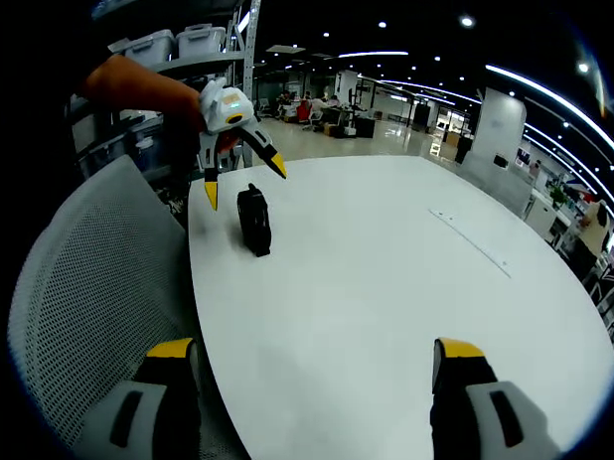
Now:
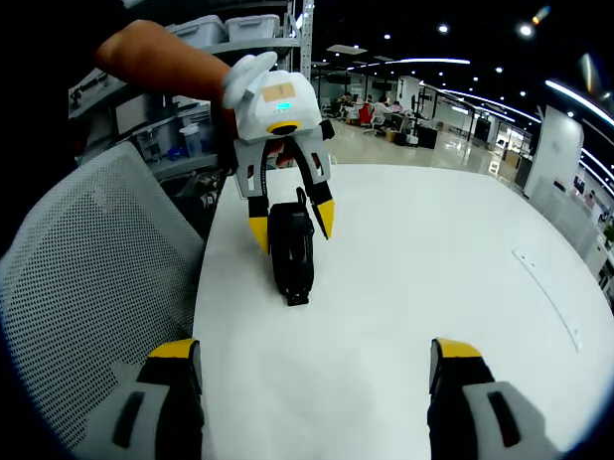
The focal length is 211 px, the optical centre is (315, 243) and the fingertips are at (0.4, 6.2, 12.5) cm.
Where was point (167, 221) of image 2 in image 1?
[158, 222]
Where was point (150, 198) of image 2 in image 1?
[144, 204]
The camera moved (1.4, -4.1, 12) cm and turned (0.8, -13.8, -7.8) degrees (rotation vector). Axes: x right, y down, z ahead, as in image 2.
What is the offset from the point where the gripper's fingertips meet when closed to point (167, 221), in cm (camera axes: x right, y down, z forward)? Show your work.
Match in image 1: (158, 222)
Lens distortion: too large to triangulate
Depth ≈ 24.4 cm
Right of the camera ≈ -21.1 cm
Down from the camera ≈ -3.2 cm
From the fingertips = (right, down, depth) − fingertips = (-21.1, -3.2, 24.4) − (0.4, 6.2, 12.5) = (-21.5, -9.4, 11.9) cm
Between the fingers? no
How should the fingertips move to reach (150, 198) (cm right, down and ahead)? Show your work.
Match in image 1: (144, 204)
Lens distortion: too large to triangulate
Depth ≈ 21.1 cm
Right of the camera ≈ -22.0 cm
Down from the camera ≈ -6.1 cm
From the fingertips = (right, down, depth) − fingertips = (-22.0, -6.1, 21.1) − (0.4, 6.2, 12.5) = (-22.4, -12.3, 8.6) cm
Between the fingers? no
